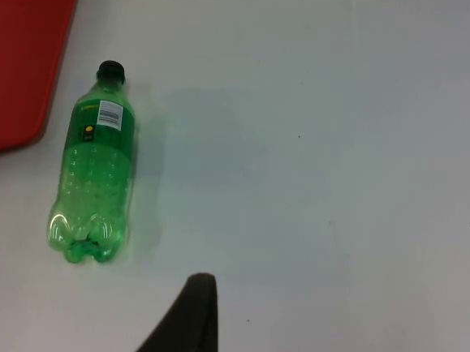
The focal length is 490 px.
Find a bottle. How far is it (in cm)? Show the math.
Location: (96, 174)
Edges: (63, 158), (134, 166)
Size in the image = sqrt((134 - 63)^2 + (166 - 158)^2) = 71 px
True size: about 6.7 cm
Distance from the camera = focal length * true size / size in the image = 490 * 6.7 / 71 = 46.2 cm
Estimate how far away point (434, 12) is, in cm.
66.6
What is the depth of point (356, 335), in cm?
39.3
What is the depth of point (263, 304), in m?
0.412
